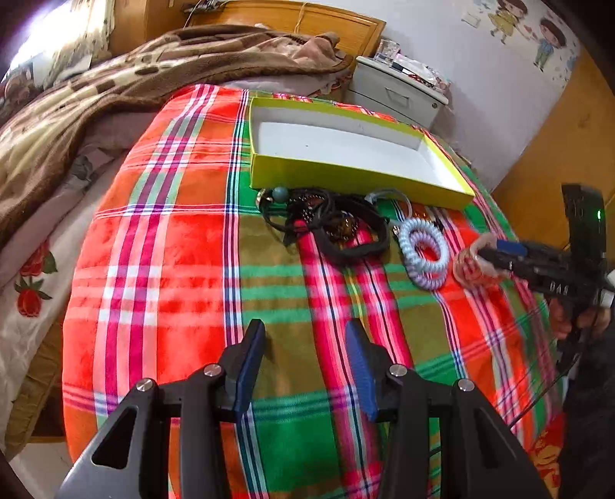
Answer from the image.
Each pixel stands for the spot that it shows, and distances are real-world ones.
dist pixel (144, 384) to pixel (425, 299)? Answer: The distance is about 19.1 centimeters.
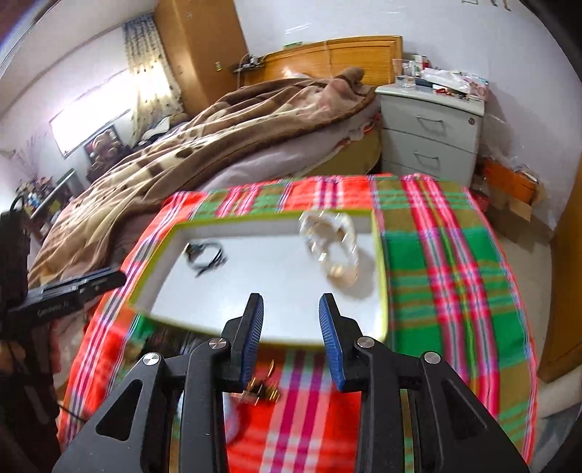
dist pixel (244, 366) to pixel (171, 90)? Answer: The distance is about 275.1 centimeters.
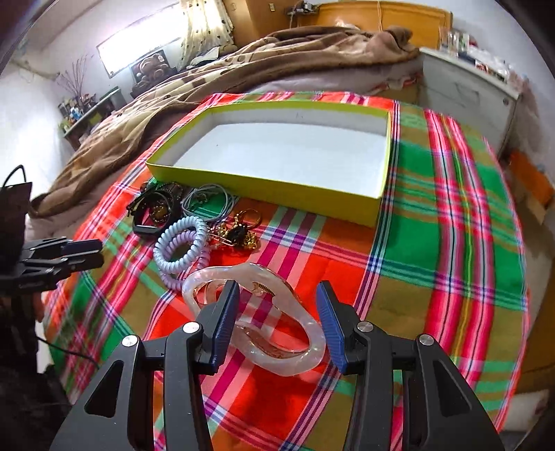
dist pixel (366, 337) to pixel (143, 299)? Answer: The distance is about 18.0 centimeters.
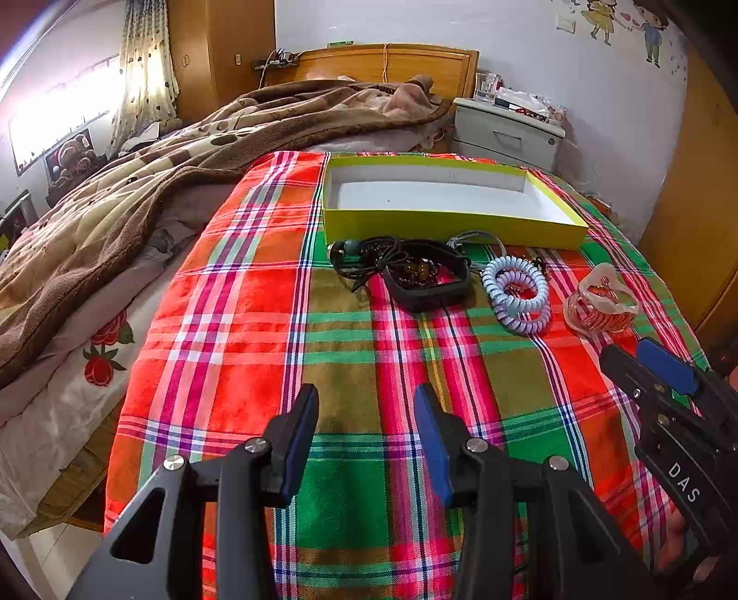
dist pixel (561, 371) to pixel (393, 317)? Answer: The distance is about 12.1 centimeters.
